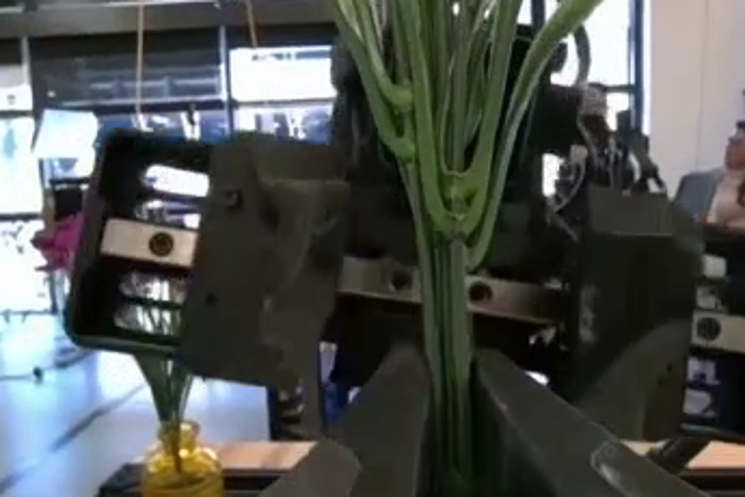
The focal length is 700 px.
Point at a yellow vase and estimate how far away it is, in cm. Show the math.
Position in the image: (184, 476)
Opposite edges: (142, 476), (222, 472)
Apparent size = √((222 - 142)² + (476 - 472)²) = 80 px
Real size ≈ 6.7 cm
Depth = focal length · real size / apparent size = 700 · 6.7 / 80 = 58.6 cm
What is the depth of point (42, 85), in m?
4.662
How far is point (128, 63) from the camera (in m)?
4.636
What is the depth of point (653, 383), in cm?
16.6
